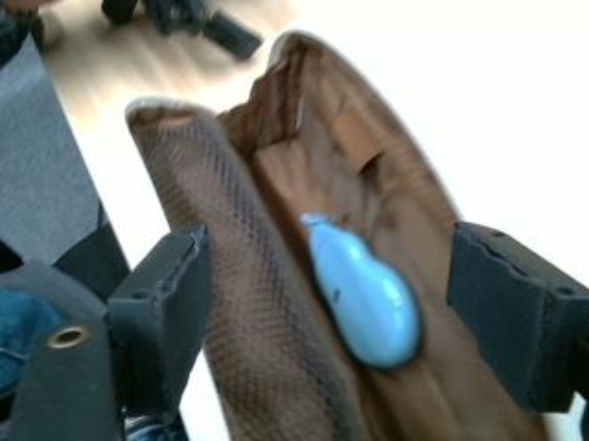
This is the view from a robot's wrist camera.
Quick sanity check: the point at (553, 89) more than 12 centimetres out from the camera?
yes

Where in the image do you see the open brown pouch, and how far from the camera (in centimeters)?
(275, 276), 17.3 centimetres

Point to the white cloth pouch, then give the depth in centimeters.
I can't see the white cloth pouch here.

